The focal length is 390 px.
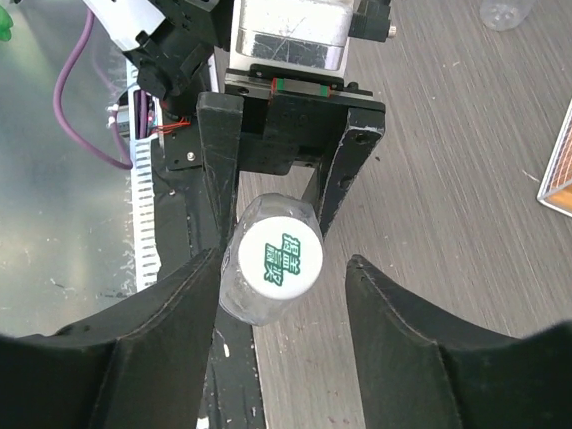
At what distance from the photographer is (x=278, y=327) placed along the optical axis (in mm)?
443

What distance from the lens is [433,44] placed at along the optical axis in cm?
55.2

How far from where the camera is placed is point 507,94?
0.522m

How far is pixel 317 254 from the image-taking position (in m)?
0.134

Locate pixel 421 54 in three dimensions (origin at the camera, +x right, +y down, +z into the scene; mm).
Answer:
(191, -226, 547)

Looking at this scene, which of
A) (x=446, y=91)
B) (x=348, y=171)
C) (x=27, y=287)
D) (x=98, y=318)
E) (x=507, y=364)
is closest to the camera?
(x=507, y=364)

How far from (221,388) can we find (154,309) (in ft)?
1.245

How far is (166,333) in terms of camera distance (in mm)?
86

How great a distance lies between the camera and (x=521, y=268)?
1.479 ft

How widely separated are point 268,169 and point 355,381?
0.272 m

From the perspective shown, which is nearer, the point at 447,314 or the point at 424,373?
the point at 424,373

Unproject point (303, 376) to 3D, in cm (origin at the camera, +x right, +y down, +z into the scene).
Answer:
(1.9, 17.7, 42.6)

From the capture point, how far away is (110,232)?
0.484 metres

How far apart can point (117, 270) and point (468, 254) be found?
0.418m

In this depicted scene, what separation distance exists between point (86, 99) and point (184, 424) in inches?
21.98

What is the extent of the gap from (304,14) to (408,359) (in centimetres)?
12.2

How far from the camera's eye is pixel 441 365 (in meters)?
0.055

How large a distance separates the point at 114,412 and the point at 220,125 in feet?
0.497

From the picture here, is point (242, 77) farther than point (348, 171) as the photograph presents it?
No

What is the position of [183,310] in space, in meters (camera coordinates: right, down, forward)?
(-0.026, 0.024, 0.099)

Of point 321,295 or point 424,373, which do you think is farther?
point 321,295

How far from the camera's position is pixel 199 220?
483mm

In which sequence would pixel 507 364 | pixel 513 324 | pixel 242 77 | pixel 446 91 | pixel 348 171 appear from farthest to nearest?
pixel 446 91
pixel 513 324
pixel 348 171
pixel 242 77
pixel 507 364
